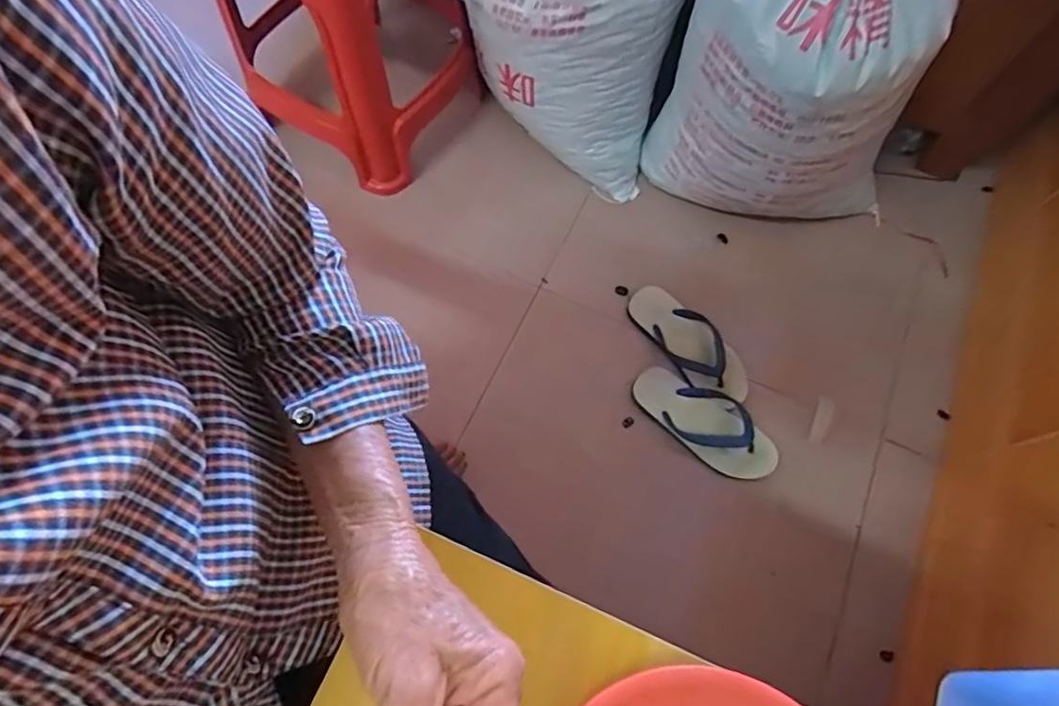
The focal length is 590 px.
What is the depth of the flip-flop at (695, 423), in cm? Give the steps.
Edge pixels: (646, 369), (768, 476)
Real size ≈ 25.4 cm
Apparent size = √((768 - 646)² + (476 - 369)²) = 162 px
Distance from the camera = focal length × real size / apparent size = 590 × 25.4 / 162 = 92.5 cm
